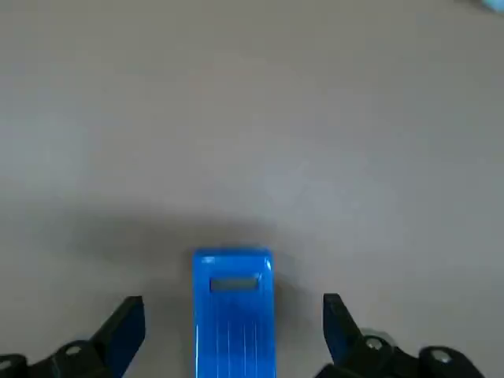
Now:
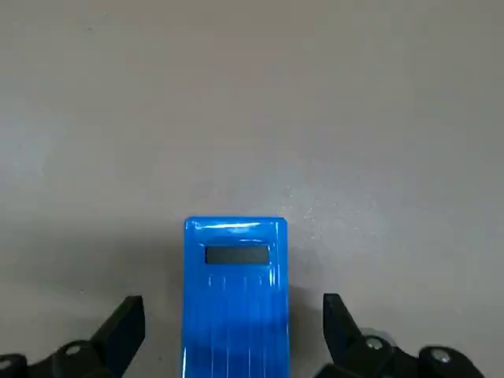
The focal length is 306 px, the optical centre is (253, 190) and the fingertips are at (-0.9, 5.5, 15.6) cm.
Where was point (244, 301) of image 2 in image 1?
[240, 317]
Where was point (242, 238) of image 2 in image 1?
[239, 272]
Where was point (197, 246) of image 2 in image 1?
[203, 278]
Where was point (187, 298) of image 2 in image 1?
[196, 317]
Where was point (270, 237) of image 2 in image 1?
[261, 270]
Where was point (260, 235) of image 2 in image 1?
[253, 269]
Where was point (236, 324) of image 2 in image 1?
[234, 334]
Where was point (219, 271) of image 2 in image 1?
[220, 295]
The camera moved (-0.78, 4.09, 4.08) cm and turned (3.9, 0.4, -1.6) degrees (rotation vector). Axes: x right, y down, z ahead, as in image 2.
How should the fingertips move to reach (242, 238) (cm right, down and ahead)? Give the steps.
In image 1: (239, 272)
Lens distortion: small
Without the rotation = (239, 272) rotated by (-3.9, -0.4, 1.6) degrees = (234, 294)
Parallax in y = 294 - 238 = 56 px
Pixels from centre = 294 - 190 = 104 px
Depth = (focal length * move down - pixels from centre * move ahead) / parallax = (306 * 4.09 - 104 * 4.08) / 56 = (1251.54 - 424.32) / 56 = 827.22 / 56 = 14.8 cm
Right of the camera = (x - centre x) * depth / focal length = (242 - 253) * 14.8 / 306 = -0.5 cm
Down from the camera = (y - centre y) * depth / focal length = (238 - 190) * 14.8 / 306 = 2.3 cm
From the fingertips = (right, down, depth) - fingertips = (-0.5, 2.3, 14.8) - (-0.9, 5.5, 15.6) = (0.4, -3.2, -0.8) cm
Between the fingers? no
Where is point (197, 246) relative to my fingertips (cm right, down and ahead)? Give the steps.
In image 1: (203, 278)
Lens distortion: small
Without the rotation = (203, 278) rotated by (-3.9, -0.4, 1.6) degrees = (197, 300)
Parallax in y = 300 - 246 = 54 px
Pixels from centre = 300 - 190 = 110 px
Depth = (focal length * move down - pixels from centre * move ahead) / parallax = (306 * 4.09 - 110 * 4.08) / 54 = (1251.54 - 448.8) / 54 = 802.74 / 54 = 14.9 cm
Right of the camera = (x - centre x) * depth / focal length = (197 - 253) * 14.9 / 306 = -2.7 cm
Down from the camera = (y - centre y) * depth / focal length = (246 - 190) * 14.9 / 306 = 2.7 cm
From the fingertips = (right, down, depth) - fingertips = (-2.7, 2.7, 14.9) - (-0.9, 5.5, 15.6) = (-1.8, -2.8, -0.7) cm
Between the fingers? no
